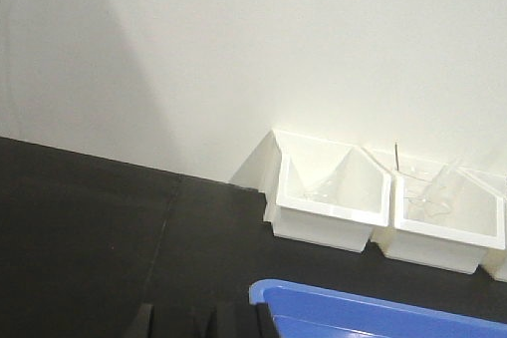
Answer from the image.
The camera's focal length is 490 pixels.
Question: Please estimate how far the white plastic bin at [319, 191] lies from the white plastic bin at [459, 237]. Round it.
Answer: 24 centimeters

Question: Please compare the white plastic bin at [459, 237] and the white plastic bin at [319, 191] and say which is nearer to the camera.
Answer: The white plastic bin at [459, 237]

